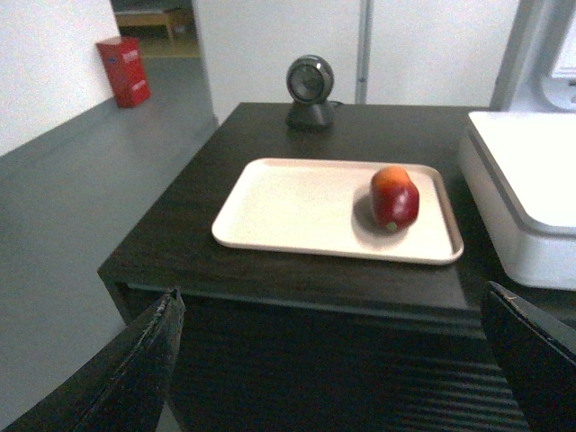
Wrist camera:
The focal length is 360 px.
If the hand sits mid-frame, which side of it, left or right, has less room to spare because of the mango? right
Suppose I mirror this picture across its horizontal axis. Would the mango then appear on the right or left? right
